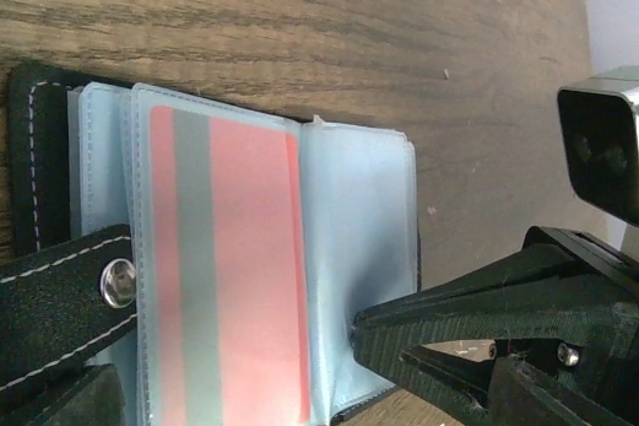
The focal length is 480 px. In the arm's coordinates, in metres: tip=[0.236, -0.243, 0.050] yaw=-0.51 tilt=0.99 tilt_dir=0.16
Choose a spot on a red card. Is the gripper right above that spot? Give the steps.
Red card: at (255, 300)
Going straight down, the gripper lands at: (213, 374)
Offset right in the image ≈ 0.014 m
Offset up in the image ≈ 0.017 m
Image right, in the arm's axes = (cos(yaw), sin(yaw)) = (cos(-0.51), sin(-0.51)) = (0.873, -0.488)
Image up, in the arm's axes = (-sin(yaw), cos(yaw)) = (0.488, 0.873)
Move = offset right * image right + offset up * image up = 0.014 * (0.873, -0.488) + 0.017 * (0.488, 0.873) = (0.021, 0.008) m
New position = tip + move = (0.236, -0.243) + (0.021, 0.008) = (0.257, -0.235) m
Length of the move = sqrt(0.021^2 + 0.008^2) = 0.022 m
Lined up (within 0.02 m)? 0.022 >= 0.02, so no
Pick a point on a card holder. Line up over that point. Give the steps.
Card holder: at (28, 166)
Going straight down, the gripper lands at: (213, 374)
Offset right in the image ≈ -0.040 m
Offset up in the image ≈ 0.045 m
Image right, in the arm's axes = (cos(yaw), sin(yaw)) = (cos(-0.51), sin(-0.51)) = (0.873, -0.488)
Image up, in the arm's axes = (-sin(yaw), cos(yaw)) = (0.488, 0.873)
Move = offset right * image right + offset up * image up = -0.040 * (0.873, -0.488) + 0.045 * (0.488, 0.873) = (-0.013, 0.059) m
New position = tip + move = (0.236, -0.243) + (-0.013, 0.059) = (0.223, -0.184) m
Length of the move = sqrt((-0.013)^2 + 0.059^2) = 0.060 m
Lined up before moving (within 0.02 m)? 0.060 >= 0.02, so no
